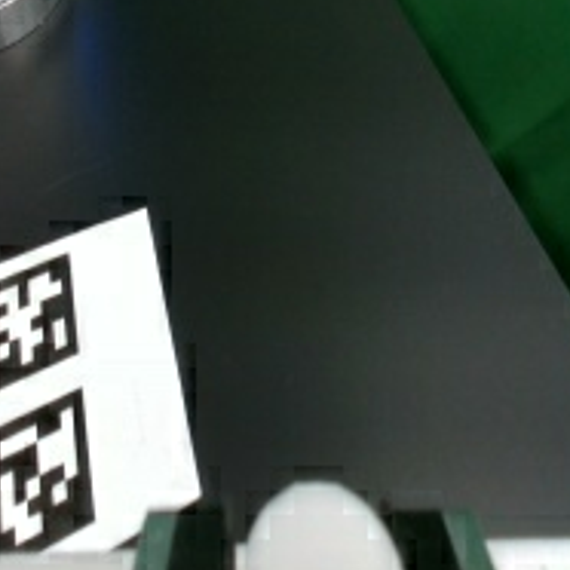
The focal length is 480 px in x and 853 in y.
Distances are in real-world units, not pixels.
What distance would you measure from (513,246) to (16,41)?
38.8 cm

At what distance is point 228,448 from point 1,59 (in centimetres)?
27.4

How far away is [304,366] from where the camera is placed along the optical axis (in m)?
0.281

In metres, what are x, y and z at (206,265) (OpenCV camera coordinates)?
(-0.050, -0.007, 0.307)

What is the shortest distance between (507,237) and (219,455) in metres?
0.214

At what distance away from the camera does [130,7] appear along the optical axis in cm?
42.1

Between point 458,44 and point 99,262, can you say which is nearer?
point 99,262

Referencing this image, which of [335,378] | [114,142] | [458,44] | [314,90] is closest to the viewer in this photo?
[335,378]

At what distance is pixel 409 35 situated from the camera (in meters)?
0.431

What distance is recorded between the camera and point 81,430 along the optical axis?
254 mm

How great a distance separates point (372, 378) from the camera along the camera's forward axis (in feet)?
0.922

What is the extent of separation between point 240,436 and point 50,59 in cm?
25.2

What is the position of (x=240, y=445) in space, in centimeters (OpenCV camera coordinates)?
(-2.4, 4.8, 25.7)

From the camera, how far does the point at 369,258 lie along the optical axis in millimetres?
319

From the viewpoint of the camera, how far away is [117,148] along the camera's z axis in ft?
1.137

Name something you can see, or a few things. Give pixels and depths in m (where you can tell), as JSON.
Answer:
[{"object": "marker board", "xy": [35, 396], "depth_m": 0.261}, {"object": "cabinet", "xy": [320, 559]}]

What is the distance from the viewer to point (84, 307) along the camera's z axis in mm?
287

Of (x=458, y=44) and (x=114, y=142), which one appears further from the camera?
(x=458, y=44)
